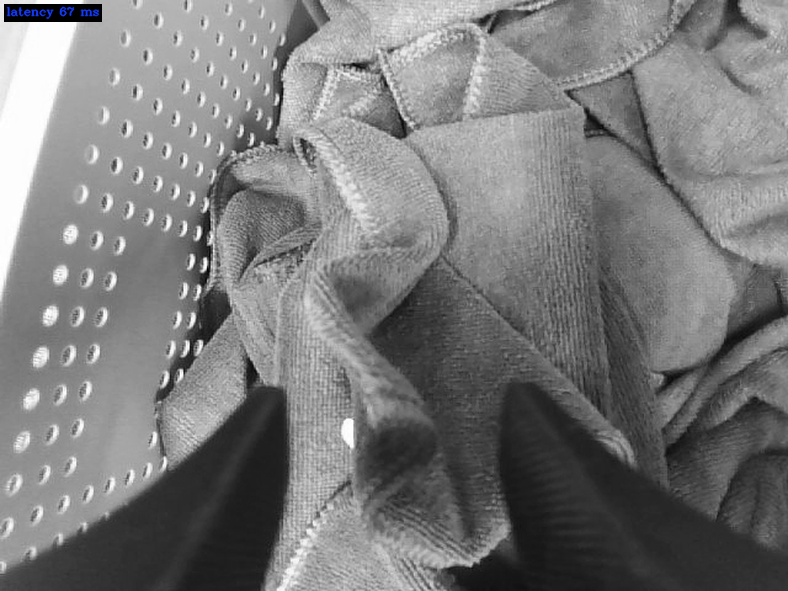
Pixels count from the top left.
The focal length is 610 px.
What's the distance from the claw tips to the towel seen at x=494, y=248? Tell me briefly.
77 mm.

